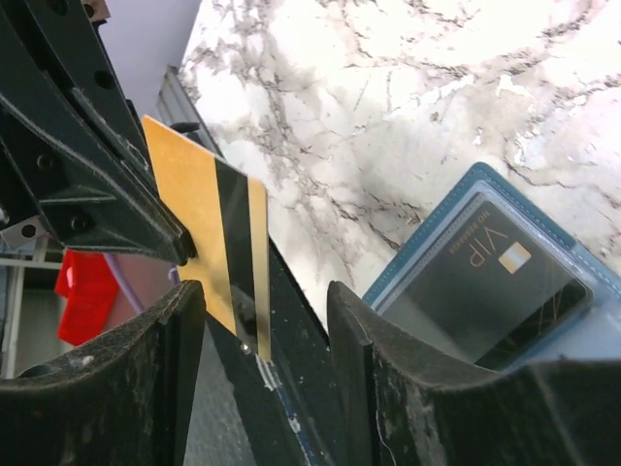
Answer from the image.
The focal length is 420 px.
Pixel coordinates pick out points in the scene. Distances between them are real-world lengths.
Please give distance of pixel (x=24, y=282) from pixel (x=383, y=411).
Answer: 276.0 cm
Please give distance of pixel (x=466, y=343) from pixel (x=163, y=140).
Answer: 15.0 cm
Please give distance of pixel (x=148, y=273) from pixel (x=190, y=194).
Answer: 51.6 cm
Please report the distance between the lens and pixel (x=383, y=411).
Answer: 6.5 cm
What's the distance to pixel (x=190, y=194) from the camera position?
Answer: 13.0 cm
Pick the farther one: pixel (x=163, y=140) or pixel (x=519, y=331).
Answer: pixel (x=519, y=331)
Who is nearer to the camera, pixel (x=148, y=273) or pixel (x=466, y=343)?
Answer: pixel (x=466, y=343)
How much distance separates the camera from pixel (x=24, y=282)?
Answer: 226.9 cm
